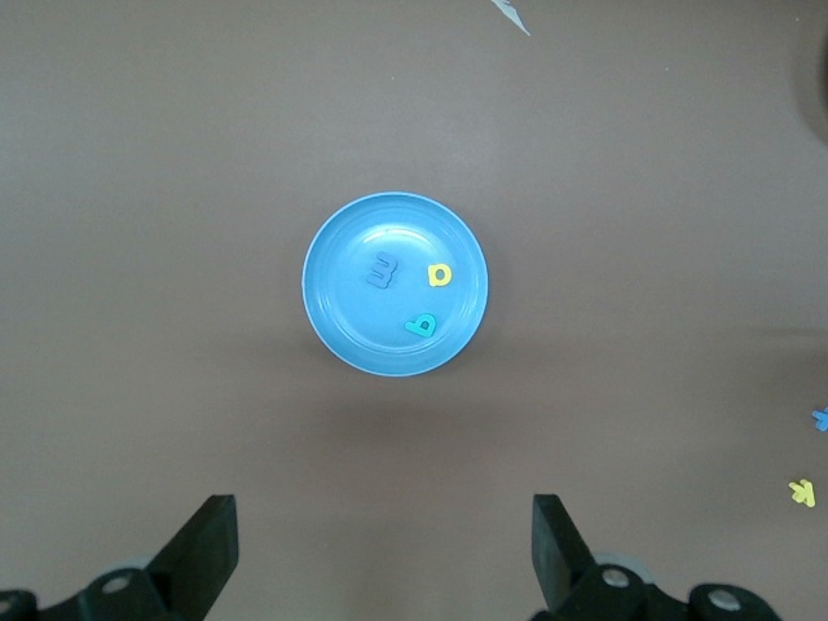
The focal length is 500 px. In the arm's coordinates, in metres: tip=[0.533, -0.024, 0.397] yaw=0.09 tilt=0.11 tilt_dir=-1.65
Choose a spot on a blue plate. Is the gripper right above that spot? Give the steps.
Blue plate: pixel (395, 277)
Spot straight below the gripper: (414, 303)
Gap right in the image ≈ -0.020 m
Gap up in the image ≈ 0.029 m
Image right, in the arm's axes = (cos(yaw), sin(yaw)) = (cos(0.09), sin(0.09)) = (0.996, 0.090)
Image up, in the arm's axes = (-sin(yaw), cos(yaw)) = (-0.090, 0.996)
Move = gap right * image right + gap up * image up = -0.020 * (0.996, 0.090) + 0.029 * (-0.090, 0.996) = (-0.023, 0.027) m
Target = tip + move = (0.533, -0.024) + (-0.023, 0.027) = (0.510, 0.003) m
Distance to move = sqrt((-0.023)^2 + 0.027^2) = 0.035 m
Lined up (within 0.02 m)? 0.035 >= 0.02, so no
